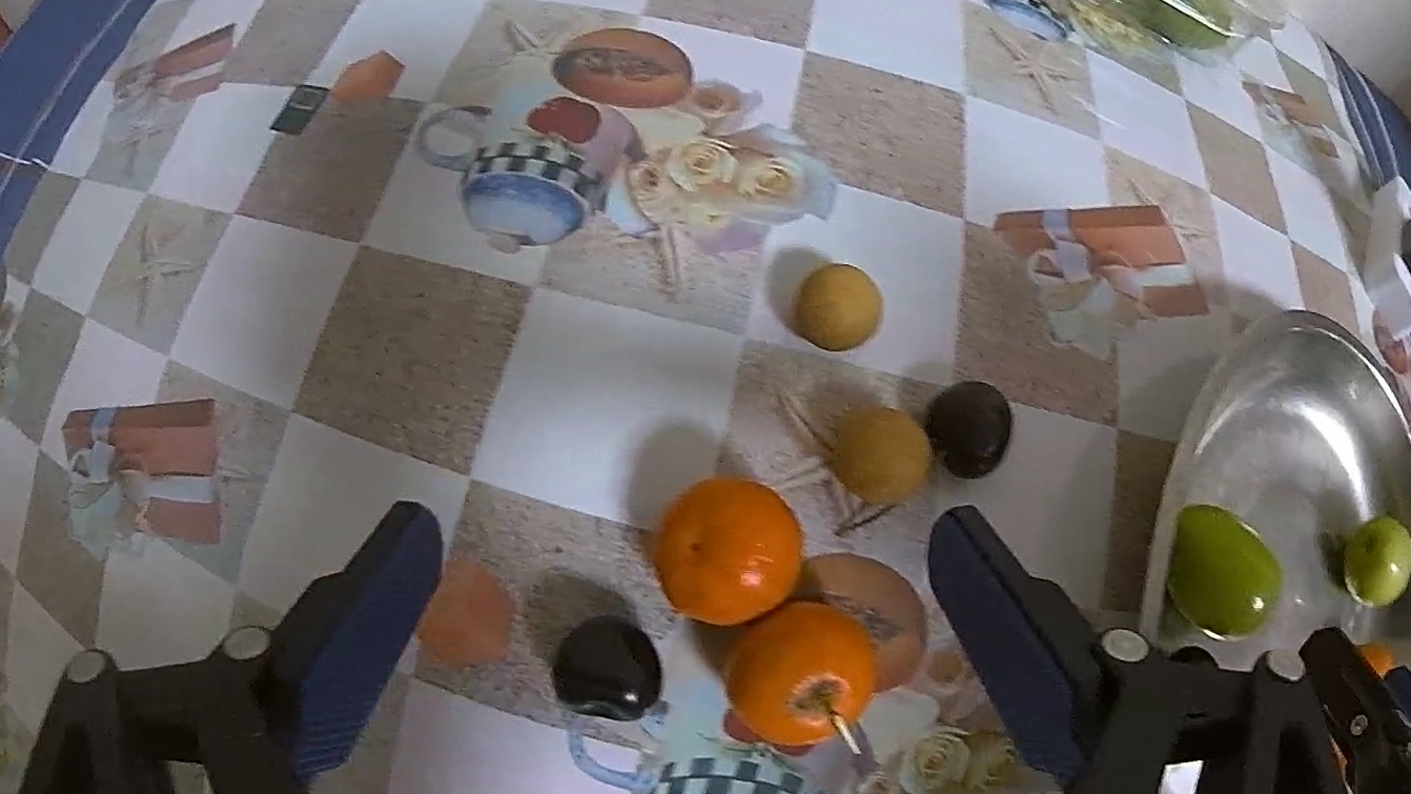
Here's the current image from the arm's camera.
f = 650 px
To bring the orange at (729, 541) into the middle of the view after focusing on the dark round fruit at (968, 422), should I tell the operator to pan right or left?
left

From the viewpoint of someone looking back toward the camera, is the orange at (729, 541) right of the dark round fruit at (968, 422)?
yes

